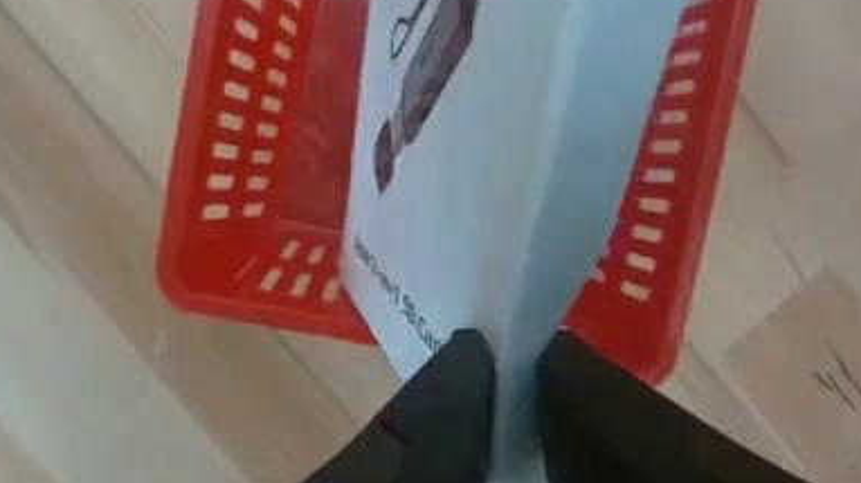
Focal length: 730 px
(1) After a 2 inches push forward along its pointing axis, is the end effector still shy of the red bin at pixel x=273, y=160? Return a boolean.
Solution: True
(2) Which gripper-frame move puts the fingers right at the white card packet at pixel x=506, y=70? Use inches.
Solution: Left: 0.1 inches / up: 1.6 inches / forward: 0.3 inches.
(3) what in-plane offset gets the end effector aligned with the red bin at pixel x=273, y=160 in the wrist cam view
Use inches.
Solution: Left: 2.1 inches / up: 0.2 inches.
